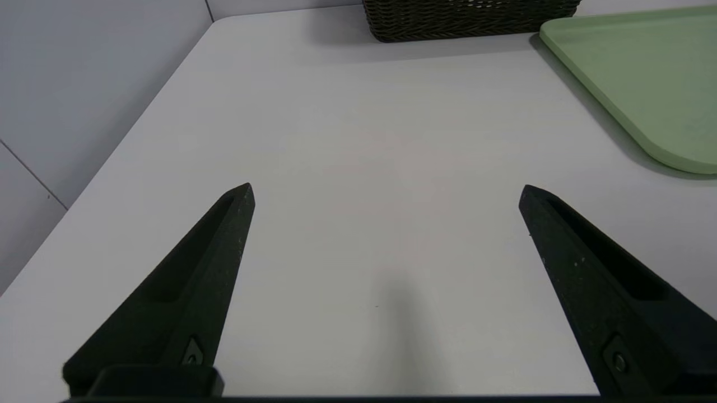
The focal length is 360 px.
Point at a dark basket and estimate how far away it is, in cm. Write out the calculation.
Location: (404, 20)
Edge pixels: (368, 20), (546, 20)
Apparent size = 546 − 368 = 178 px
Real size ≈ 20.8 cm
Distance from the camera = focal length × real size / apparent size = 360 × 20.8 / 178 = 42.1 cm
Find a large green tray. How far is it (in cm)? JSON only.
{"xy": [638, 55], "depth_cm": 35.9}
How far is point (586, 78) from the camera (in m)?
0.32
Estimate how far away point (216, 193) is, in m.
0.27
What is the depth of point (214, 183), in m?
0.28
